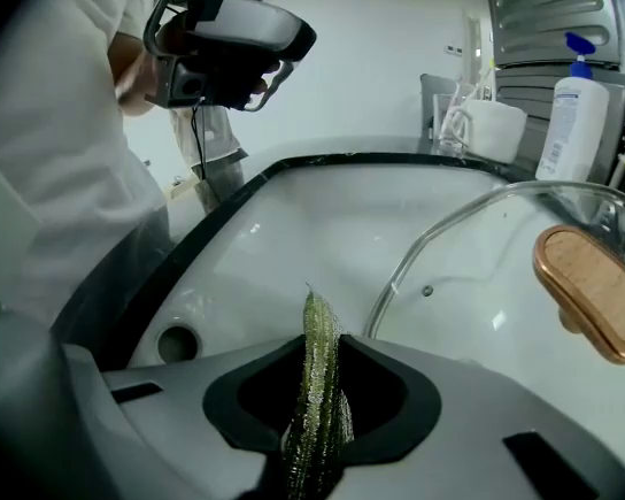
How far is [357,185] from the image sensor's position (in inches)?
8.35

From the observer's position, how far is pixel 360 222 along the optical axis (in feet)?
0.698

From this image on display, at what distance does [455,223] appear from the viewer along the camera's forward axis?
0.517 ft

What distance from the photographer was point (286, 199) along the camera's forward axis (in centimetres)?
21.0

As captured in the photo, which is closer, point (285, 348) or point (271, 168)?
point (285, 348)

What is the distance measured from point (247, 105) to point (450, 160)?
253 millimetres

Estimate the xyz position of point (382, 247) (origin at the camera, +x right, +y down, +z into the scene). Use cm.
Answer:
(8.2, -0.3, 19.5)

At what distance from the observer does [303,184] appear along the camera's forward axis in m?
0.219

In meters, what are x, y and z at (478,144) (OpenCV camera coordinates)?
(0.250, -0.164, 0.170)

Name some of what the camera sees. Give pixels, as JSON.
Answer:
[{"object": "knob", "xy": [598, 294]}]

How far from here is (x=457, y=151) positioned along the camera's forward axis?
8.28 inches

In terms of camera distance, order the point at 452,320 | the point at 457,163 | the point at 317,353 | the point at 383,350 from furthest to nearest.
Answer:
the point at 457,163 → the point at 452,320 → the point at 317,353 → the point at 383,350

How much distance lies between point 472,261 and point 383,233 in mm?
126

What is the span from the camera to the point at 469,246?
0.170m

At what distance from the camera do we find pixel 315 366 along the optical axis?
0.290 feet

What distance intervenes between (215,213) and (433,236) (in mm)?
214

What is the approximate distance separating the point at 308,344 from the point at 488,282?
23.0 cm

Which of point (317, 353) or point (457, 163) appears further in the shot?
point (457, 163)
